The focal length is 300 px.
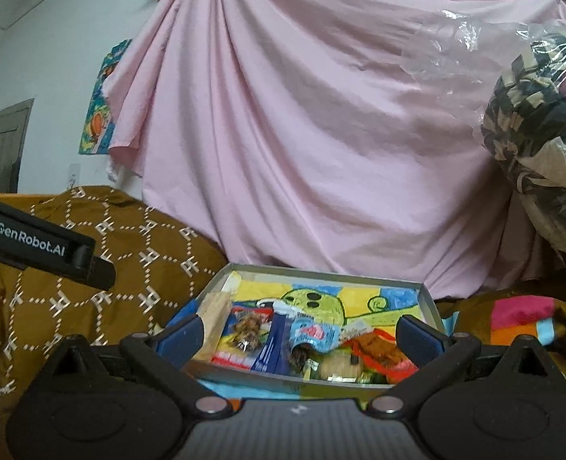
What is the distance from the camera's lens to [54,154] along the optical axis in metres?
0.81

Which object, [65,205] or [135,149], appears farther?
[135,149]

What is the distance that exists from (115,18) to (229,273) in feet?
3.22

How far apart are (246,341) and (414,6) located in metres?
0.71

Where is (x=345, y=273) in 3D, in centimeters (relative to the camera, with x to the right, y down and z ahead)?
(11.0, 7.7, 51.9)

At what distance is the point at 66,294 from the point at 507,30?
0.76 m

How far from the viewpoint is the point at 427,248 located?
1.590ft

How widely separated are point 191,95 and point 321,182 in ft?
1.08

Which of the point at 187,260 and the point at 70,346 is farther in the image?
the point at 187,260

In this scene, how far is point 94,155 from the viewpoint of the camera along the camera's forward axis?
74.9 centimetres

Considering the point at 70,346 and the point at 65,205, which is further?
the point at 65,205

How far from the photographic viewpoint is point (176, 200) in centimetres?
59.2

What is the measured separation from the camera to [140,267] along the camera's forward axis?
1.319 feet

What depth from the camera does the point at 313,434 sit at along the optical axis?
4.6 cm

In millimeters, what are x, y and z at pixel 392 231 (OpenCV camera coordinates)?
(188, 2, 493)

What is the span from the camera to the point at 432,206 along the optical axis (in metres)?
0.49

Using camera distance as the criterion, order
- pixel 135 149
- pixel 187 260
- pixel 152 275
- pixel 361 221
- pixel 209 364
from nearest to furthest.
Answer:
pixel 209 364 → pixel 152 275 → pixel 187 260 → pixel 361 221 → pixel 135 149

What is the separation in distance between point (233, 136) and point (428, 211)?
40.1 centimetres

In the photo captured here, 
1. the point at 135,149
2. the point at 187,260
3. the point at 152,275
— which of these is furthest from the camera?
the point at 135,149

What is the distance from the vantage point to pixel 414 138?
0.52 meters

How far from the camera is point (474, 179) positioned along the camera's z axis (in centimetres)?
47.4

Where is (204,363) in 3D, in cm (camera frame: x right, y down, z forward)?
(-9.0, 14.8, 30.5)

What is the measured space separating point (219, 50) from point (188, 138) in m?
0.22
